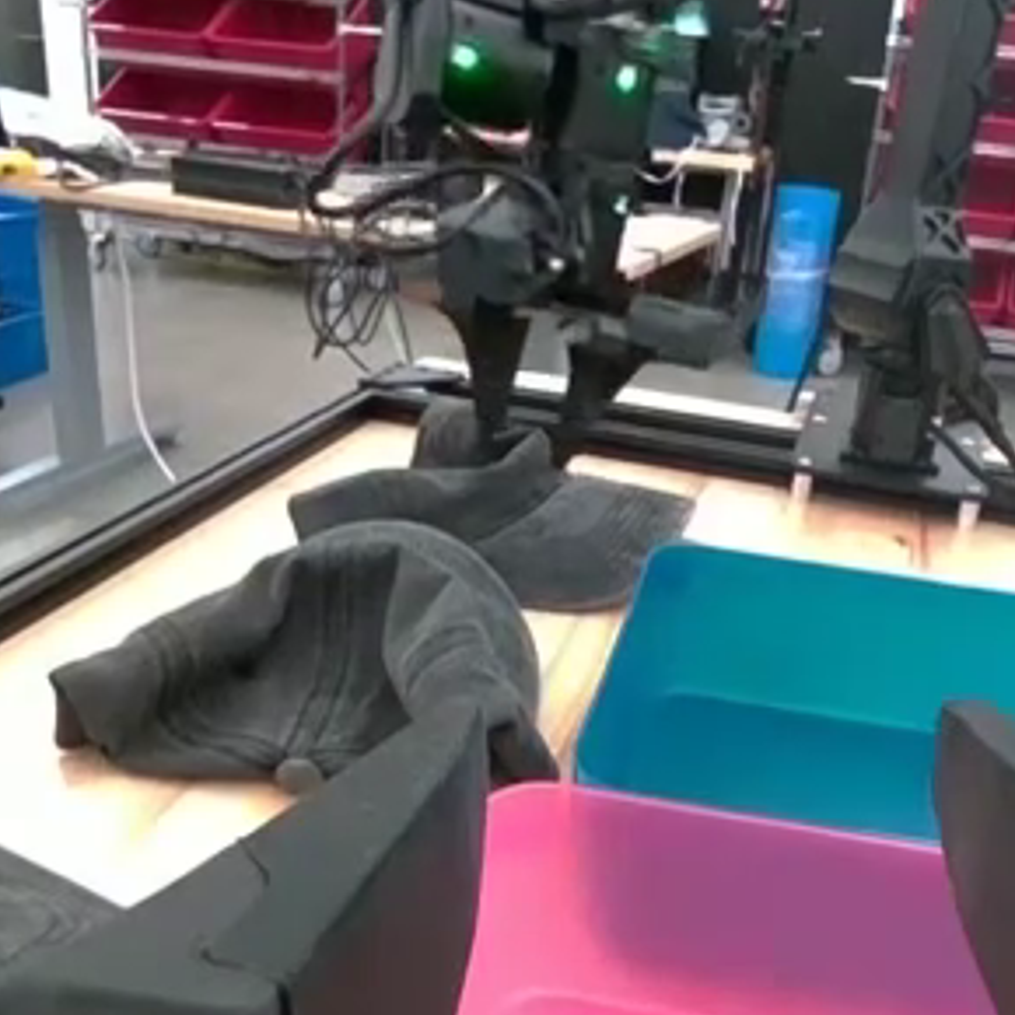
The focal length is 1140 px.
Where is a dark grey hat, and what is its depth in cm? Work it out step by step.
Pixel: (267, 680)
Edge pixels: (64, 667), (532, 647)
Size in pixels = √((532 − 64)² + (667 − 647)²) = 468 px
Real size ≈ 17.1 cm
Depth = focal length × real size / size in pixels = 1140 × 17.1 / 468 = 41.7 cm
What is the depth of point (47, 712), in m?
0.450
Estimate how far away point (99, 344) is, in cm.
304.1
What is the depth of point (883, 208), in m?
0.692
